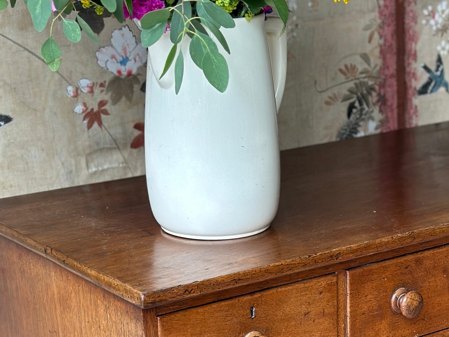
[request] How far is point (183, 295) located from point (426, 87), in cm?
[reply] It's about 112.1 cm.
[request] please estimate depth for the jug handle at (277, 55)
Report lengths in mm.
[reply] It's about 2176 mm away.
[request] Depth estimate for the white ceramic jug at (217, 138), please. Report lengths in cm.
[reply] The white ceramic jug at (217, 138) sits about 209.7 cm away.
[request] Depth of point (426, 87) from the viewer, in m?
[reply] Point (426, 87) sits about 2.947 m away.
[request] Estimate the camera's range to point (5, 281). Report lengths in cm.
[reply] Roughly 230.8 cm.
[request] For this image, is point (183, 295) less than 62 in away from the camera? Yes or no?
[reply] No
